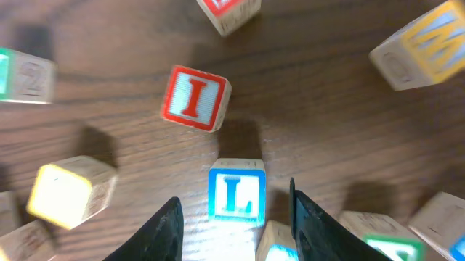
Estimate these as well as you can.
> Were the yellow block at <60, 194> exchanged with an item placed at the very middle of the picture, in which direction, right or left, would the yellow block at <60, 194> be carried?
right
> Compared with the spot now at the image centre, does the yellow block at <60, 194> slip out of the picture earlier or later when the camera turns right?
earlier
